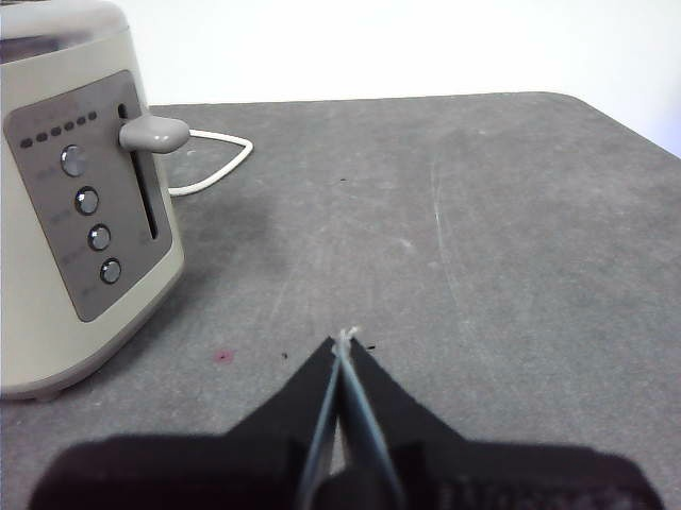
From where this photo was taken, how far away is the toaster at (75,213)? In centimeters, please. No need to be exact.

approximately 22 cm

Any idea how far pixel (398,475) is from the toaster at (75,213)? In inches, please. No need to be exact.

approximately 8 in

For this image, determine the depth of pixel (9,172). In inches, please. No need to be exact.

approximately 8 in

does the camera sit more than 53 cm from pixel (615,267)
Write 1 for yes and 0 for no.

0

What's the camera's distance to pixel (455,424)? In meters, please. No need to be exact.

approximately 0.24 m

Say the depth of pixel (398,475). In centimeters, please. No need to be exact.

approximately 7 cm

